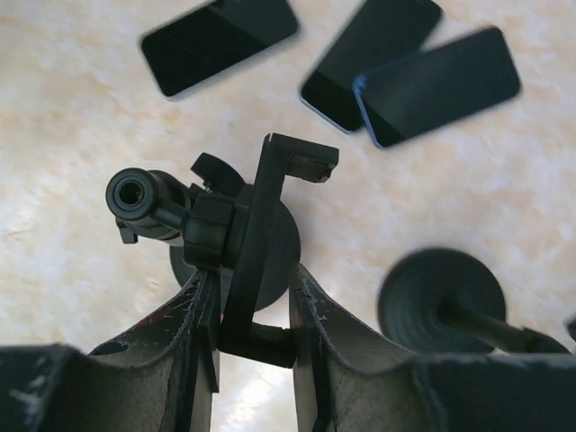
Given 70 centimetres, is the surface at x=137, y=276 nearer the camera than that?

yep

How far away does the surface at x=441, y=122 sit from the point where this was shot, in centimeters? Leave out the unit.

36.5

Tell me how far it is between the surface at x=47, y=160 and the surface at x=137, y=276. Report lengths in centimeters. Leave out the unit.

14.3

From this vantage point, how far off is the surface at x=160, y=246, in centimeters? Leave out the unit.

35.7

